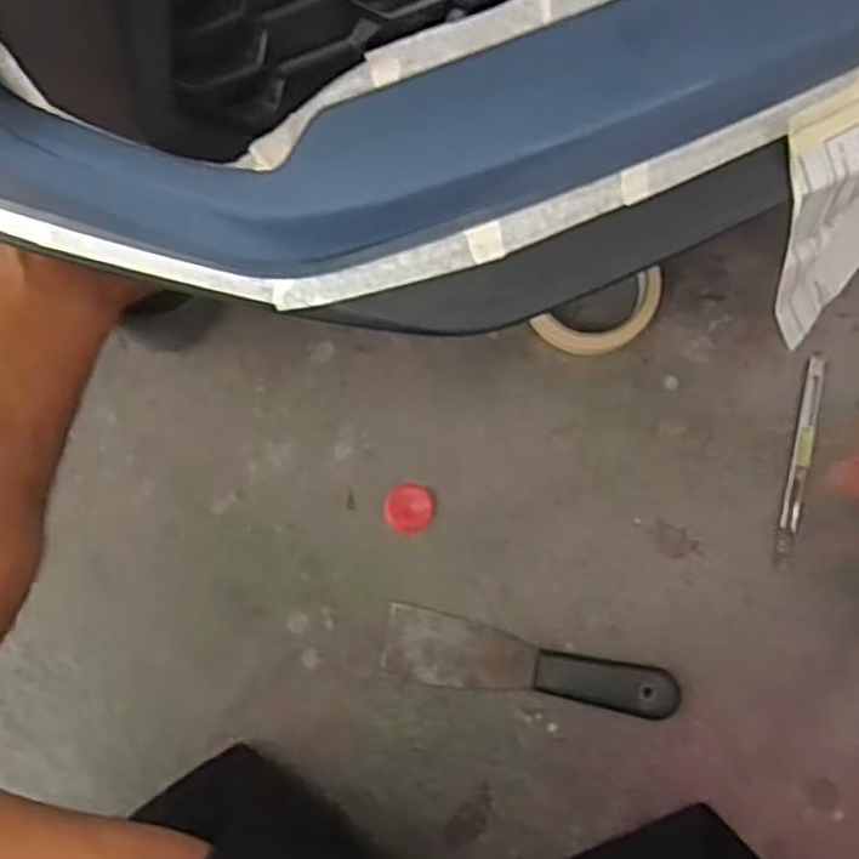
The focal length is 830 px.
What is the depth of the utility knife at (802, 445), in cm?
58.2
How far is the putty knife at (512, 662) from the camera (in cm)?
56.4
